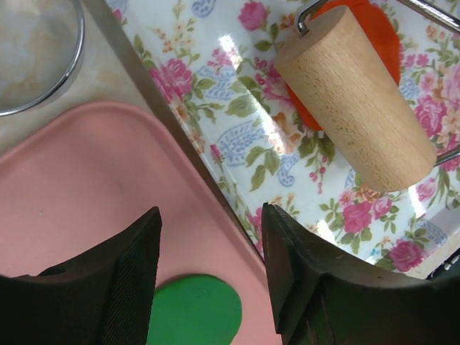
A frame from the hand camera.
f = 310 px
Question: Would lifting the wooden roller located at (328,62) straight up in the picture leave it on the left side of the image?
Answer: no

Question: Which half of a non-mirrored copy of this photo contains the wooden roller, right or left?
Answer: right

